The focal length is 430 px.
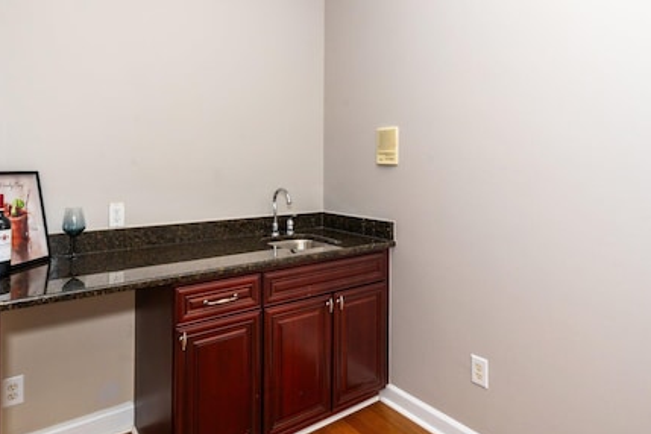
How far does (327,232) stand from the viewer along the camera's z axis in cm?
270

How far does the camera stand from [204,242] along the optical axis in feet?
7.73

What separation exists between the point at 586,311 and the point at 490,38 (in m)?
1.19

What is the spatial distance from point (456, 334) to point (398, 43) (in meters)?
1.54

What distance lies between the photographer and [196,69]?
230 cm

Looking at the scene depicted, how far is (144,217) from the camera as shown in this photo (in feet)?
7.23

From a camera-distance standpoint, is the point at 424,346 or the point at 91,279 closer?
the point at 91,279

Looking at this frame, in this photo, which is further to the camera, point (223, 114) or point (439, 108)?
point (223, 114)

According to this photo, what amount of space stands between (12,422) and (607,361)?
2396 mm

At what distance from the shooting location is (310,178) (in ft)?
9.22

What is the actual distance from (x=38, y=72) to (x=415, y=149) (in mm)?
1753

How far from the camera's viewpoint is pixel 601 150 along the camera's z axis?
1459 millimetres

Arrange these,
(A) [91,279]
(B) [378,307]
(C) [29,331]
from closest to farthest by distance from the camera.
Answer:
(A) [91,279] → (C) [29,331] → (B) [378,307]

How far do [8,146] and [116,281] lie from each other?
0.83 metres

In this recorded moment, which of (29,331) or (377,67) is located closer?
(29,331)

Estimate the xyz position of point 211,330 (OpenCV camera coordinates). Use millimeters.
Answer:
(-455, 455, 1772)

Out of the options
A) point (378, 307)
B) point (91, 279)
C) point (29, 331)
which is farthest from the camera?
point (378, 307)

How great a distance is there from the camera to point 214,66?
7.74ft

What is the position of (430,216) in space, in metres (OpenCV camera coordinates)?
(0.54, -0.01, 2.13)

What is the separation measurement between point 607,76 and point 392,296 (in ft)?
4.87

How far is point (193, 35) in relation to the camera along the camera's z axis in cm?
228

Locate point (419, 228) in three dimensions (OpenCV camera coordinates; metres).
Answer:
(0.50, 0.06, 2.20)

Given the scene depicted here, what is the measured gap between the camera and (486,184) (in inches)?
73.0
